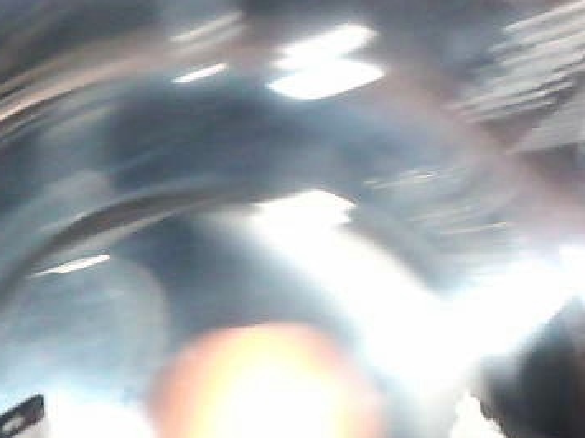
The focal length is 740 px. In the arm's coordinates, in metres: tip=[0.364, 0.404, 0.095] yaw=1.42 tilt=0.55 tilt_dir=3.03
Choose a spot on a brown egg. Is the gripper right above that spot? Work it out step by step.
Brown egg: pixel (266, 417)
Going straight down, the gripper lands at: (255, 412)
Offset right in the picture ~ 0.002 m
Offset up in the picture ~ -0.002 m
Picture right, in the arm's axes = (cos(yaw), sin(yaw)) = (cos(1.42), sin(1.42)) = (0.150, 0.989)
Picture up, in the arm's axes = (-sin(yaw), cos(yaw)) = (-0.989, 0.150)
Move = offset right * picture right + offset up * picture up = 0.002 * (0.150, 0.989) + (-0.002) * (-0.989, 0.150) = (0.002, 0.002) m
Target = tip + move = (0.364, 0.404) + (0.002, 0.002) = (0.366, 0.406) m
Length of the move = sqrt(0.002**2 + 0.002**2) = 0.003 m
Lined up (within 0.02 m)? 0.003 < 0.02, so yes
